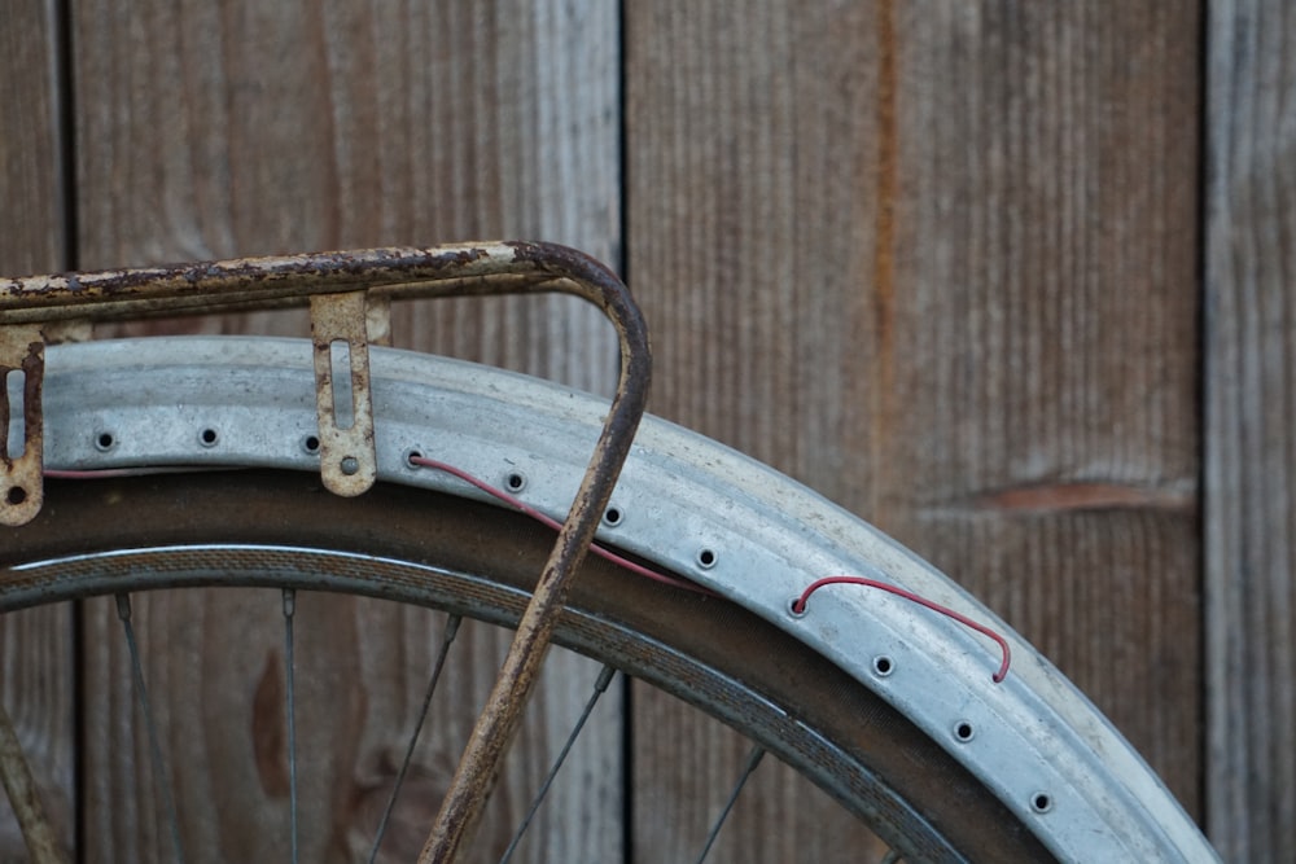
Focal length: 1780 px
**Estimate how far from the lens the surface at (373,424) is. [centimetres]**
About 54.3 centimetres

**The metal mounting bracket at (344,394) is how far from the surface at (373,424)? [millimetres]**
About 14 millimetres

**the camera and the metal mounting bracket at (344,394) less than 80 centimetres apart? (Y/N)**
Y

